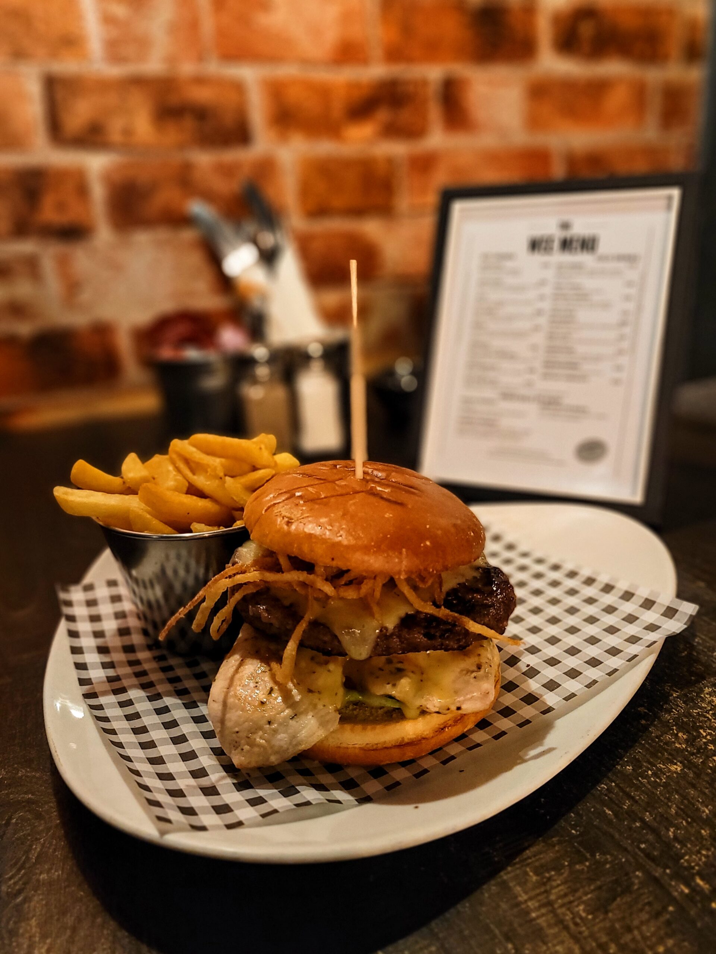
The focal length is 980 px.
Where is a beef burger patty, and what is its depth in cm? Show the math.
Pixel: (411, 629)
Edge pixels: (246, 621), (514, 608)
Size in pixels = √((514 − 246)² + (621 − 608)²) = 268 px
Real size ≈ 11.5 cm
Depth = focal length × real size ÷ size in pixels = 980 × 11.5 ÷ 268 = 42.1 cm
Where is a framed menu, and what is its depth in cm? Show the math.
Pixel: (556, 338)
Edge pixels: (522, 495), (591, 180)
Size in pixels = √((591 − 522)² + (495 − 180)²) = 322 px
Real size ≈ 20.7 cm
Depth = focal length × real size ÷ size in pixels = 980 × 20.7 ÷ 322 = 63.0 cm
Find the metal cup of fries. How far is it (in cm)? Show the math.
Pixel: (175, 520)
Edge pixels: (133, 598), (224, 438)
Size in pixels = √((224 − 133)² + (598 − 438)²) = 184 px
Real size ≈ 8.9 cm
Depth = focal length × real size ÷ size in pixels = 980 × 8.9 ÷ 184 = 47.4 cm
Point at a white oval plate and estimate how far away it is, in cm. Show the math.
Pixel: (426, 795)
Edge pixels: (106, 818), (674, 594)
Size in pixels = √((674 − 106)² + (818 − 594)²) = 611 px
Real size ≈ 24.5 cm
Depth = focal length × real size ÷ size in pixels = 980 × 24.5 ÷ 611 = 39.3 cm
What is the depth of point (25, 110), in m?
0.882
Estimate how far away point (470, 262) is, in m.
0.675
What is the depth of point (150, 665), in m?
0.479
